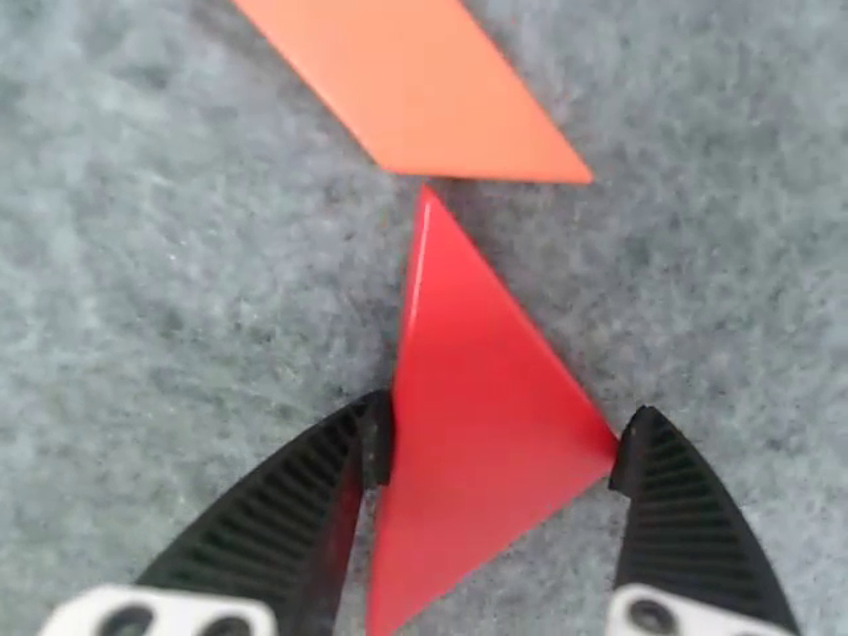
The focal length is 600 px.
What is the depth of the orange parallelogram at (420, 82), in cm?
9.1
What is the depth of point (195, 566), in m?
0.080
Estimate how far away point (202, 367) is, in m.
0.113
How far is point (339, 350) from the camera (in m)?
0.116
